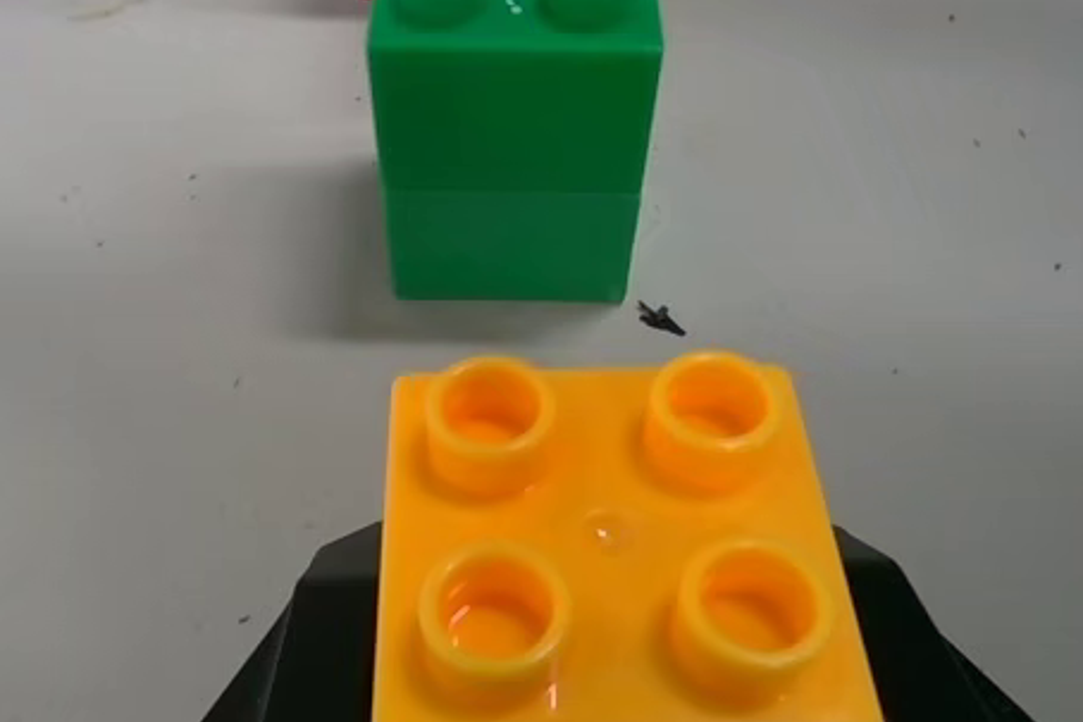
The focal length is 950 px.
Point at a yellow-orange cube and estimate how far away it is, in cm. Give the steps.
Pixel: (626, 699)
Edge pixels: (377, 628), (852, 617)
Span in pixels = √((852 − 377)² + (628 − 617)²) = 475 px
True span ≈ 3.4 cm
Depth = focal length × true span ÷ span in pixels = 950 × 3.4 ÷ 475 = 6.8 cm
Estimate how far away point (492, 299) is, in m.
0.13
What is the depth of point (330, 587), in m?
0.08
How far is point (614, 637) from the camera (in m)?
0.07
